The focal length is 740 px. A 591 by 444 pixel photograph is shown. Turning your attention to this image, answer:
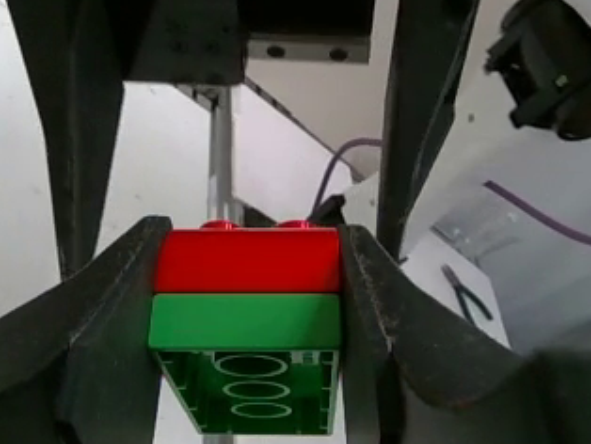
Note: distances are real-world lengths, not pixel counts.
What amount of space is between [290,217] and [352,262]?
2.395 feet

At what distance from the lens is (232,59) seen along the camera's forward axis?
0.223 meters

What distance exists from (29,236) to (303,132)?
50.4 centimetres

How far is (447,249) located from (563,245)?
242 mm

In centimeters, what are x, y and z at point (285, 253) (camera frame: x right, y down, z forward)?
(-0.2, 0.5, 13.1)

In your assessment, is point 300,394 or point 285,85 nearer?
point 300,394

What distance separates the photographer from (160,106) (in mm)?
764

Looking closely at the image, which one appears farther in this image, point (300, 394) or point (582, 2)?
point (582, 2)

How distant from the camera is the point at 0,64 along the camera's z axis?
1.994ft

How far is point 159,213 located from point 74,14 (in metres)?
0.509

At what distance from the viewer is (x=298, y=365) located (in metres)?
0.137

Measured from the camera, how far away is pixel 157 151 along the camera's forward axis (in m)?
0.721

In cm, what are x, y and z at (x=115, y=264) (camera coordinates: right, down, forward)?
(-2.8, 0.7, 11.7)

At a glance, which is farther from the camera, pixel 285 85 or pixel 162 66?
pixel 285 85

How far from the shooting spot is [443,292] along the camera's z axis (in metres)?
1.080

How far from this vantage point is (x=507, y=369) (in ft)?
0.252

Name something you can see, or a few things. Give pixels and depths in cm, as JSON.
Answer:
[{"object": "green brick", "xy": [247, 347], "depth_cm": 12.1}]

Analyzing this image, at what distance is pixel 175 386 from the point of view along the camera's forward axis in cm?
13.8
